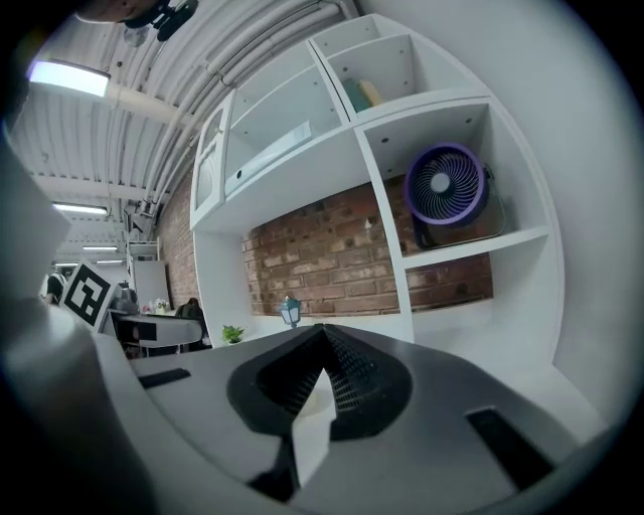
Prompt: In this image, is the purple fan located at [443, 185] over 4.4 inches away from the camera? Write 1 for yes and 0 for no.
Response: 1

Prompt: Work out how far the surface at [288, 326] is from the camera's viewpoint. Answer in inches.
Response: approx. 23.8 inches

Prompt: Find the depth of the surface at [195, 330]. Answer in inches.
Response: approx. 27.6 inches

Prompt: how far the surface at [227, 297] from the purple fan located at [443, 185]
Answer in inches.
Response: approx. 33.1 inches

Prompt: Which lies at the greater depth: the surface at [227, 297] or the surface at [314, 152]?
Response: the surface at [227, 297]

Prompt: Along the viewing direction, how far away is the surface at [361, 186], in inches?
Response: approx. 21.7 inches

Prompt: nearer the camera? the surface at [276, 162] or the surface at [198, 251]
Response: the surface at [276, 162]

